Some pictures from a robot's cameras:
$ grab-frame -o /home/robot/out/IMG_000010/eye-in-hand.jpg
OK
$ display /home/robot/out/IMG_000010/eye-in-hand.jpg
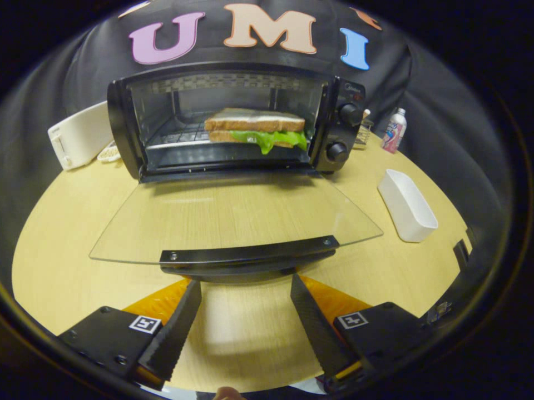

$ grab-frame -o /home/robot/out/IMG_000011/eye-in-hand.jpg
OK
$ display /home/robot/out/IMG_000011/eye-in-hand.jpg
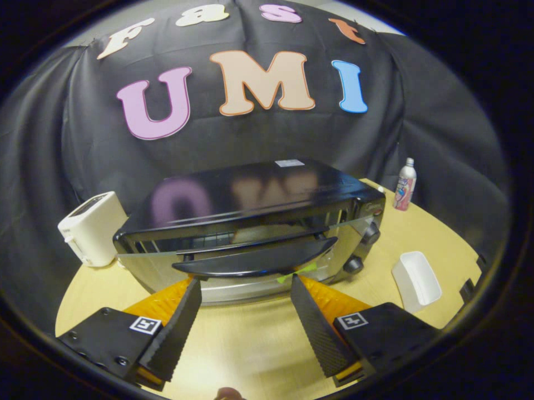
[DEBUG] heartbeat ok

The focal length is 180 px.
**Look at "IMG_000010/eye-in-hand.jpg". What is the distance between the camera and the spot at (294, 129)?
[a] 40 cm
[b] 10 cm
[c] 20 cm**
c

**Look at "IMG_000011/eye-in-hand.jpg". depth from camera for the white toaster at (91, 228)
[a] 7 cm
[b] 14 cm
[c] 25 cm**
c

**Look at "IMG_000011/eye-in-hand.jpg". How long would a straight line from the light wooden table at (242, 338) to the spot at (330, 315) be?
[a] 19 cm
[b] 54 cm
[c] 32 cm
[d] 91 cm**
a

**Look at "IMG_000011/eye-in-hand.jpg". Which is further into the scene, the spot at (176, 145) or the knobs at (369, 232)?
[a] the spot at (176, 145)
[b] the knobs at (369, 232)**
a

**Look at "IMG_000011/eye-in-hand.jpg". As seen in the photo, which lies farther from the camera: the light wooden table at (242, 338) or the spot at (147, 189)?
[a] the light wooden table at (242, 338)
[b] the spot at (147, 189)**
b

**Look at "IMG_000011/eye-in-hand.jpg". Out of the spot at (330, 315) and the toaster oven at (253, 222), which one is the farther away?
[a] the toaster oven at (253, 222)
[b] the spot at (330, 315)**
a

